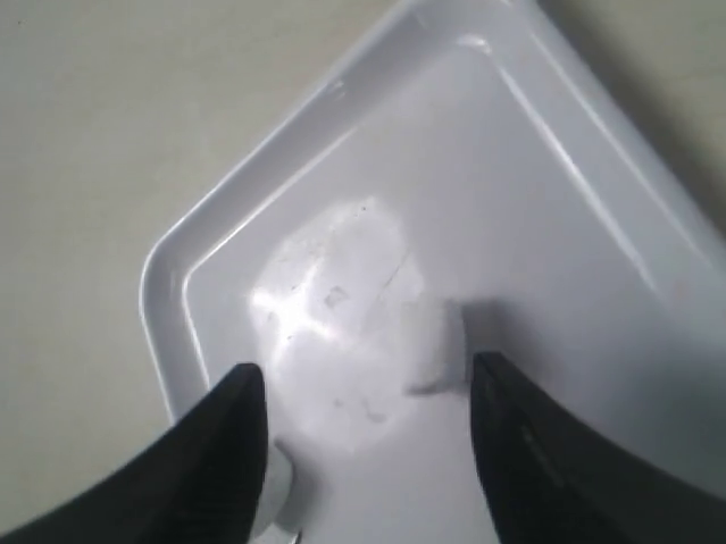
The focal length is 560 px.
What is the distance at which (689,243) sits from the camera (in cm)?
13.0

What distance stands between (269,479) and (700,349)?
13.1cm

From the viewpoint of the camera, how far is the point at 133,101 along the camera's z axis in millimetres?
273

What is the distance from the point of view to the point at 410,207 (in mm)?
174

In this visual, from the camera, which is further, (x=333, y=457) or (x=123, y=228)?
(x=123, y=228)

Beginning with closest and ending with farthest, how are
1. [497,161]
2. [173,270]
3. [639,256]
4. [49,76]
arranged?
1. [639,256]
2. [497,161]
3. [173,270]
4. [49,76]

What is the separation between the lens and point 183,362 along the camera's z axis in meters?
0.230

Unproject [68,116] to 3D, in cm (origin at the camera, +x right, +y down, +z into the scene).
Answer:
(-16.2, -8.6, 30.8)

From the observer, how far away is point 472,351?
0.521 feet

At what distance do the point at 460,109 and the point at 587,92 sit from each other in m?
0.036

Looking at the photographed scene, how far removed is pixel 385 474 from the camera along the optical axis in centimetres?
17.4

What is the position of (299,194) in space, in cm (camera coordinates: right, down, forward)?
(-2.3, -2.8, 20.2)

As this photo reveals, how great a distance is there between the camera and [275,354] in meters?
0.204

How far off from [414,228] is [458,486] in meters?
0.075

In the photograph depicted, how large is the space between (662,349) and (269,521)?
0.433 feet

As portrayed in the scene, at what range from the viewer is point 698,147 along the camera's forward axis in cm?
13.6

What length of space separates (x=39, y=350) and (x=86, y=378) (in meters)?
0.051

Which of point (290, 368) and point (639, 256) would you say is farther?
point (290, 368)

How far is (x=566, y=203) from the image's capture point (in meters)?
0.146

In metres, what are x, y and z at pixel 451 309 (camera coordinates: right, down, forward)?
(0.026, 0.011, 0.163)

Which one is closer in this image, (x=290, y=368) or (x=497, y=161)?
(x=497, y=161)

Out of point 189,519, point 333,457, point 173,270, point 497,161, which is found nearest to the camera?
point 189,519

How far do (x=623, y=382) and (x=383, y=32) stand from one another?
124 mm
